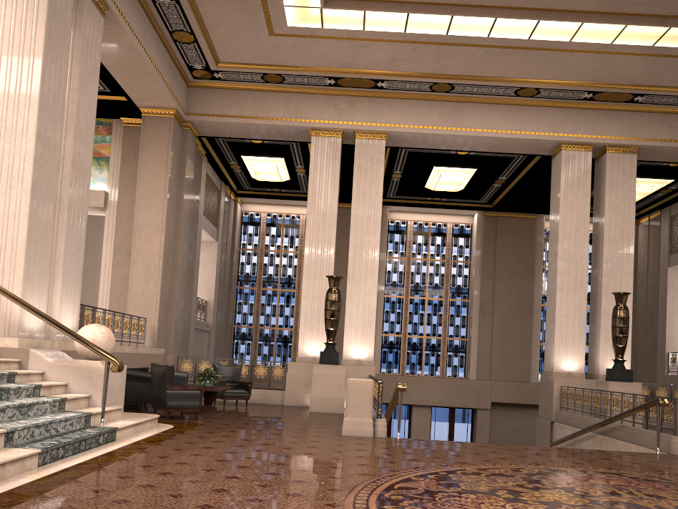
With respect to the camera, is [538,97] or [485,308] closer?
[538,97]

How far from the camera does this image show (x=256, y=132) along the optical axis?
15.4 metres

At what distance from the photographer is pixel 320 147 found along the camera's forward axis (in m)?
14.9

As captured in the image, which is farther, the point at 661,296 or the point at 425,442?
the point at 661,296

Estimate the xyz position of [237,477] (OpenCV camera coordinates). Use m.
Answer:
(-0.87, 1.89, 5.18)

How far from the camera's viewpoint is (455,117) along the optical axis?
1482 centimetres

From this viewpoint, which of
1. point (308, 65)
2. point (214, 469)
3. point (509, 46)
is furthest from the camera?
point (308, 65)

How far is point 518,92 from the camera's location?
47.6 feet

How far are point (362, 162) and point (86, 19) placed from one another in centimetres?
678

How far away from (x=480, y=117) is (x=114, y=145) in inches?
334

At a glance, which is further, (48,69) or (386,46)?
(386,46)

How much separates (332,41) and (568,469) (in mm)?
9411

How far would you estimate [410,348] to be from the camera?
21.4m

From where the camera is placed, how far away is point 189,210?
15.2 m

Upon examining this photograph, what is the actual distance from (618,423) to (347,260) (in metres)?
11.9

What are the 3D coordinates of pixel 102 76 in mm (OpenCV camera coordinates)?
(-4784, -3576, 13247)

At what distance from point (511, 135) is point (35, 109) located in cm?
1014

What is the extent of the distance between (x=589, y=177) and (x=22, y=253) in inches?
471

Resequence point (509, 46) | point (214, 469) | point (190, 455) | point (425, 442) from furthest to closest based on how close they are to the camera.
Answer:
point (509, 46), point (425, 442), point (190, 455), point (214, 469)

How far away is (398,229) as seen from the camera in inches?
869

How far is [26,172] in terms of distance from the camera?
8149 millimetres

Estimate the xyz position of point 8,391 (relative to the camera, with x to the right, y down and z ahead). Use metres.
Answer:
(-3.38, 1.39, 6.33)

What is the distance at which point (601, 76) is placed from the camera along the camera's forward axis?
13.7 m
